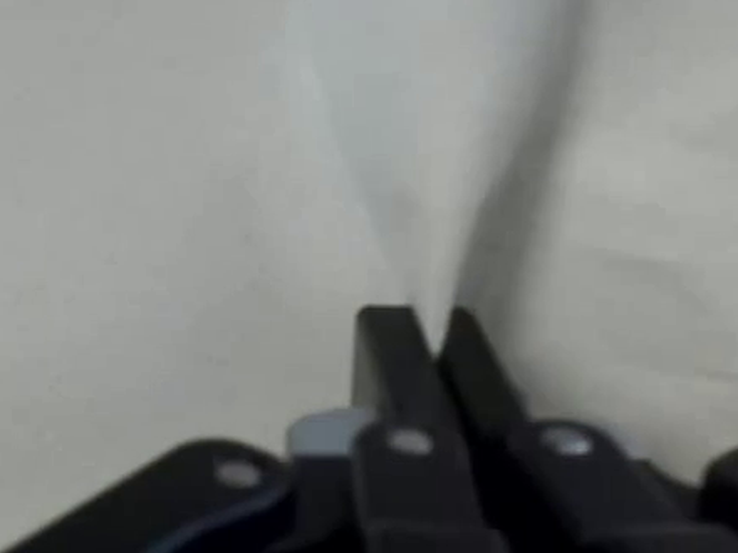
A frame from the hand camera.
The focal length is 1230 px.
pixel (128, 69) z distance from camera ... 0.182 m.
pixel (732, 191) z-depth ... 0.190 m.
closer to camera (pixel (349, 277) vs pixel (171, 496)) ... Pixel (171, 496).
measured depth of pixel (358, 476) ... 0.123 m.
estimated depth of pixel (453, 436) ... 0.134 m.
